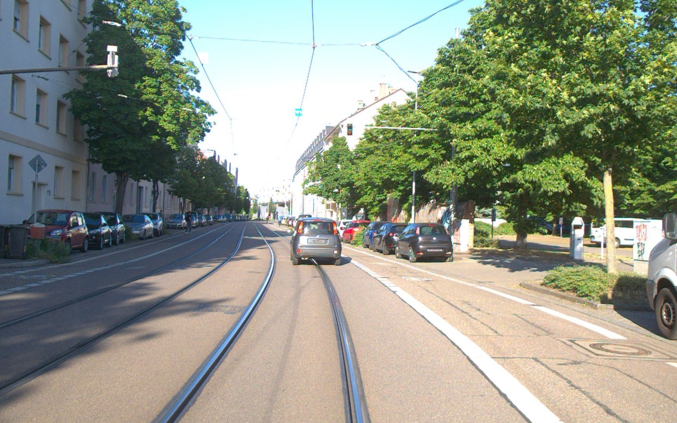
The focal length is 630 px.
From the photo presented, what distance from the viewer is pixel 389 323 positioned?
9330mm

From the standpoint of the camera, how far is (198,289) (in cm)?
1315

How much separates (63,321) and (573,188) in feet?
73.2

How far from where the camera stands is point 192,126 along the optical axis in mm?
34194

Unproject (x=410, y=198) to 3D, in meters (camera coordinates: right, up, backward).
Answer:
(4.68, 0.79, -41.20)

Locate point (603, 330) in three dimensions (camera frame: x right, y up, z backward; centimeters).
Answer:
(379, -163, -895)

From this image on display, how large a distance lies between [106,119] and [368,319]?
2653 cm

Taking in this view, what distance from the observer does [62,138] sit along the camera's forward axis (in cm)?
3321

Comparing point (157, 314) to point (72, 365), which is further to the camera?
point (157, 314)

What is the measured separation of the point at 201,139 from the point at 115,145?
4332 millimetres

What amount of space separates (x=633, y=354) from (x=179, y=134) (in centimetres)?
2991

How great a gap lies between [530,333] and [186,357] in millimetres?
4612

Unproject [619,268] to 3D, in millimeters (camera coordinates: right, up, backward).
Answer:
(5754, -1105, -12813)

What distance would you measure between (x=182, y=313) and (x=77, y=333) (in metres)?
2.02

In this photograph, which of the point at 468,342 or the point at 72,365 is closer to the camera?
the point at 72,365

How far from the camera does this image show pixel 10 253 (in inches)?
724

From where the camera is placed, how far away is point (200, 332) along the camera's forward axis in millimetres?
8448

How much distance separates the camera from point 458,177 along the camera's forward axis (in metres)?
25.3

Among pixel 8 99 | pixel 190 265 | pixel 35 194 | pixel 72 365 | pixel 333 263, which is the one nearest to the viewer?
pixel 72 365

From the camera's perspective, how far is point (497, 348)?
743 cm

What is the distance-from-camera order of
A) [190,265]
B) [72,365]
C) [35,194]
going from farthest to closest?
[35,194], [190,265], [72,365]

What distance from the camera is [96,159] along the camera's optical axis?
36720 mm
